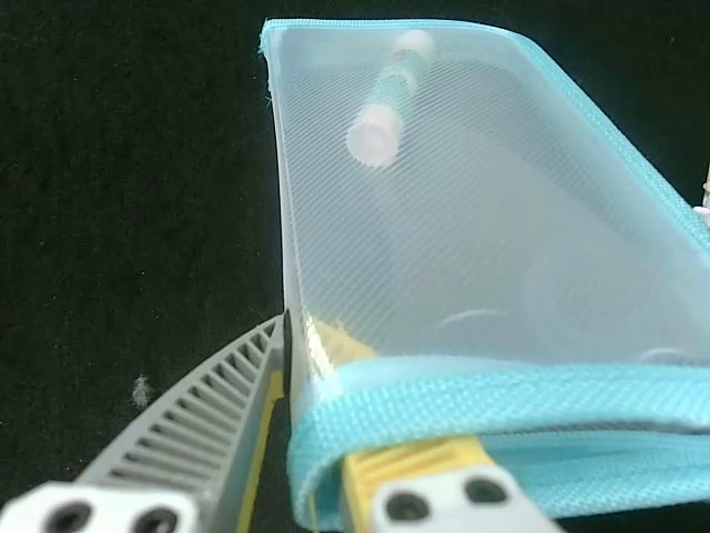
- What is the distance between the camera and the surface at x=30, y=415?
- Looks like 218mm.
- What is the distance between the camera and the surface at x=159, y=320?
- Looks like 226mm.
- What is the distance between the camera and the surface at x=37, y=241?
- Looks like 231mm.
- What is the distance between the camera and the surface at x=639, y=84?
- Looks like 252mm.
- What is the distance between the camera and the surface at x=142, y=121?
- Looks like 242mm.
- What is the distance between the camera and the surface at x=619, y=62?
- Looks like 254mm.
